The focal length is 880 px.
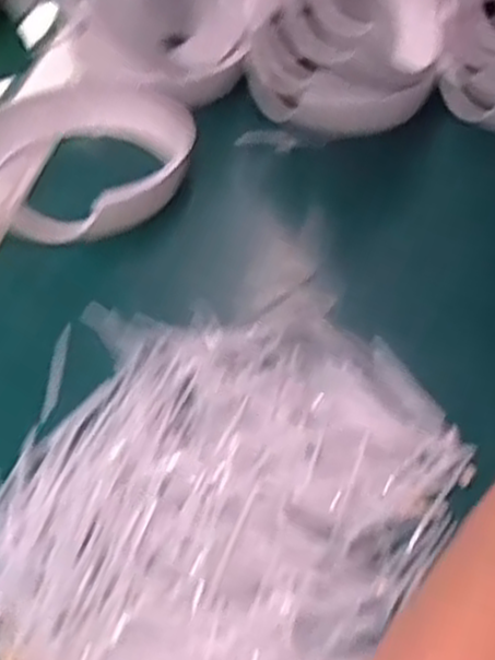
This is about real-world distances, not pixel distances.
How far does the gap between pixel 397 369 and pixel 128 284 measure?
0.164 meters

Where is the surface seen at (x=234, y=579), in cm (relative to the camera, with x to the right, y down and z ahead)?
(-0.4, 8.5, 30.5)

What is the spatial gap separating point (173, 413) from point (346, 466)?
7.5cm

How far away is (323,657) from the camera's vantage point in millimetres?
286

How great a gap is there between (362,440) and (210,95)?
0.264m

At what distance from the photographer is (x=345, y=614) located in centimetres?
29.7

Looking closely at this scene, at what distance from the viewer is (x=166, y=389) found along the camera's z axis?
1.221 ft

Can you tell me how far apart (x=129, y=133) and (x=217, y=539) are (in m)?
0.276

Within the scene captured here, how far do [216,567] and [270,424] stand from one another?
0.219 feet

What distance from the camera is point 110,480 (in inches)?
13.35

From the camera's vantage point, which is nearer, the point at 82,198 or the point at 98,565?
the point at 98,565

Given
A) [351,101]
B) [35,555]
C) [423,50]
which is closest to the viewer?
[35,555]

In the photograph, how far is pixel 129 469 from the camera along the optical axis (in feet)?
1.121

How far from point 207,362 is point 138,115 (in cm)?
19.1

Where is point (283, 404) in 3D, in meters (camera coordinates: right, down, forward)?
(0.015, 0.031, 0.364)

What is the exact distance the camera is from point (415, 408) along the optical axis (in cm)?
36.1

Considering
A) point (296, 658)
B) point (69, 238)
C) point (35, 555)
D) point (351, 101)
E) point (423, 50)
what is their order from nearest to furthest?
point (296, 658), point (35, 555), point (69, 238), point (351, 101), point (423, 50)

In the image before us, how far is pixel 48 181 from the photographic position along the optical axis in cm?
52.9

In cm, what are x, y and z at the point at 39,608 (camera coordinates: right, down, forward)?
(-6.9, 9.2, 30.0)

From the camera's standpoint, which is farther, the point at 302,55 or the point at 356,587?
the point at 302,55

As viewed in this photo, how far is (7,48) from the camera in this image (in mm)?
689

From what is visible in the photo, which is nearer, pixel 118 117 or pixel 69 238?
pixel 69 238

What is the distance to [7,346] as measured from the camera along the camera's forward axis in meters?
0.427
